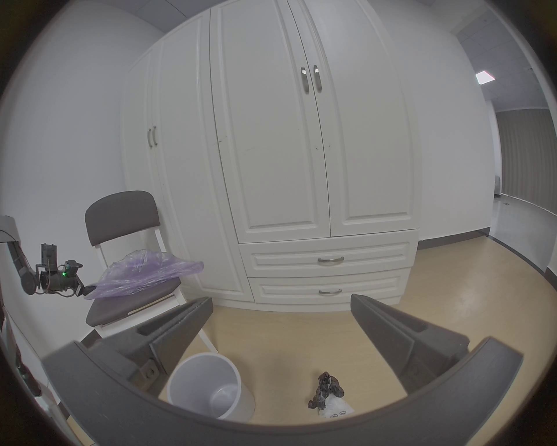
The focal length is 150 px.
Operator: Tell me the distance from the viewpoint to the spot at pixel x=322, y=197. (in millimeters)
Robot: 539 mm
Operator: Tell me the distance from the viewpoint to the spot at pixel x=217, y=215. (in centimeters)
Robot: 64.0 cm
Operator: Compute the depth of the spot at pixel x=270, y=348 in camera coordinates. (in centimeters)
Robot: 56.0 cm
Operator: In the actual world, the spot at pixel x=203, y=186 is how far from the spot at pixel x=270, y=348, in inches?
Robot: 31.0 in
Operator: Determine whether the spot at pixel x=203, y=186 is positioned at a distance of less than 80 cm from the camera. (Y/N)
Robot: Y
